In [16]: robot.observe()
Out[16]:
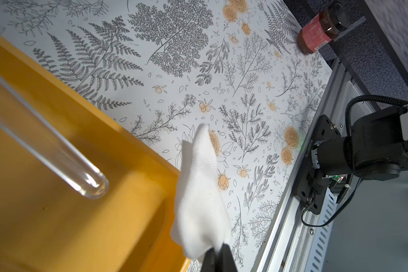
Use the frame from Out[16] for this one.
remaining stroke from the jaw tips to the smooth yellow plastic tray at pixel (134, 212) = 3.3 inches
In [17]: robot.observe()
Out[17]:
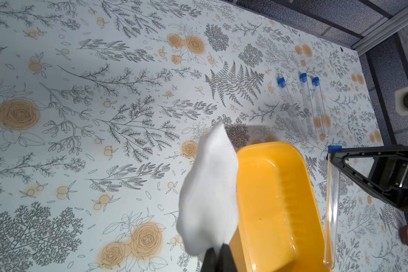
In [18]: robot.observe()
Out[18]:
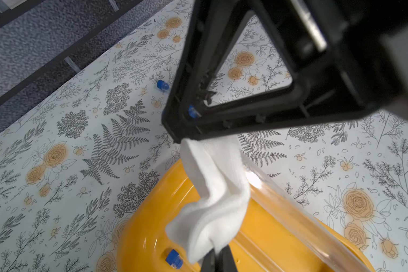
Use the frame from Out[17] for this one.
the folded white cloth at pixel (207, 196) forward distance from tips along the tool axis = 0.5 inches
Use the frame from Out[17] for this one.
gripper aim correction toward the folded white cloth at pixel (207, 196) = Left by 0.2 inches, up by 0.9 inches
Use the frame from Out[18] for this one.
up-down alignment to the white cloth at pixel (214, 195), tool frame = Up by 1.0 inches
